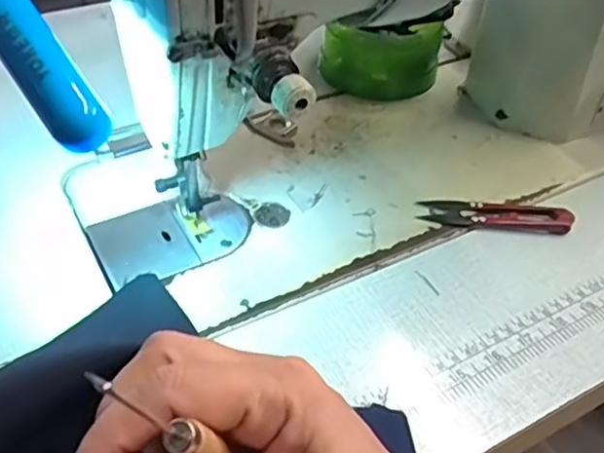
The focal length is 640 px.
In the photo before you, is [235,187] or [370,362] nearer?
[370,362]

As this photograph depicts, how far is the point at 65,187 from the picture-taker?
437mm

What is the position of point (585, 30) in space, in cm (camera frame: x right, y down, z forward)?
(19.5, -13.4, 44.0)

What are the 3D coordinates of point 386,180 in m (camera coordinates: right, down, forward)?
(0.061, -0.033, 0.461)

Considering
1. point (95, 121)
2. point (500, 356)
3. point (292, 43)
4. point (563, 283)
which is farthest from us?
point (563, 283)

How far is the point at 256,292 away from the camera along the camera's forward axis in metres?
0.380

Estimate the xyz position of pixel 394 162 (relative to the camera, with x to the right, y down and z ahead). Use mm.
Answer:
(69, -48, 477)

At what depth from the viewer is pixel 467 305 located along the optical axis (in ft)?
1.253

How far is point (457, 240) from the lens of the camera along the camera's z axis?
420 millimetres

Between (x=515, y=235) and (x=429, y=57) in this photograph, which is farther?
(x=429, y=57)

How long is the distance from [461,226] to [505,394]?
0.418 ft

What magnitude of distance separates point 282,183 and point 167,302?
0.144 metres

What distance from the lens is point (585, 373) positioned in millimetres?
353

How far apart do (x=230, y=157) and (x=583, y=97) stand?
0.264m

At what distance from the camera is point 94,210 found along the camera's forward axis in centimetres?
42.3

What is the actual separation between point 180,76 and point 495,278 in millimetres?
225

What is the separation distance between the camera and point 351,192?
449 millimetres

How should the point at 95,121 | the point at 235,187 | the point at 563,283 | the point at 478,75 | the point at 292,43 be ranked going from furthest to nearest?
the point at 478,75 → the point at 235,187 → the point at 563,283 → the point at 292,43 → the point at 95,121

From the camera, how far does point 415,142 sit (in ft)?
1.628

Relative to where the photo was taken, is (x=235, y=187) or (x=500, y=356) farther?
(x=235, y=187)

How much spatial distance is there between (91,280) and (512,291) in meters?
0.255

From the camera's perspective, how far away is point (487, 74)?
19.90 inches

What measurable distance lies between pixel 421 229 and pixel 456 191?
51 millimetres
